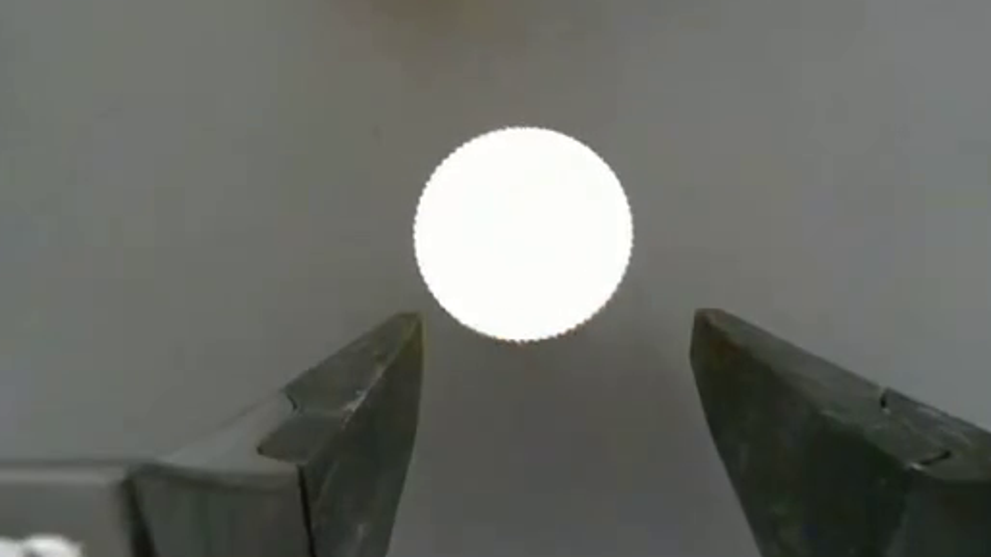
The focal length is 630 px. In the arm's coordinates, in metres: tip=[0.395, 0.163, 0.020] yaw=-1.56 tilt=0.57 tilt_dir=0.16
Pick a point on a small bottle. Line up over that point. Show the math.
Small bottle: pixel (523, 234)
Spot straight below the gripper: (556, 331)
Error right in the picture ≈ -0.004 m
Error up in the picture ≈ 0.010 m
Picture right, in the arm's axes = (cos(yaw), sin(yaw)) = (cos(-1.56), sin(-1.56)) = (0.011, -1.000)
Picture up, in the arm's axes = (-sin(yaw), cos(yaw)) = (1.000, 0.011)
Move = error right · picture right + error up · picture up = -0.004 · (0.011, -1.000) + 0.010 · (1.000, 0.011) = (0.010, 0.004) m
Target = tip + move = (0.395, 0.163) + (0.010, 0.004) = (0.405, 0.167) m
Length of the move = √(0.010² + 0.004²) = 0.011 m
Lined up to begin with (within 0.02 m)? 0.011 < 0.02, so yes
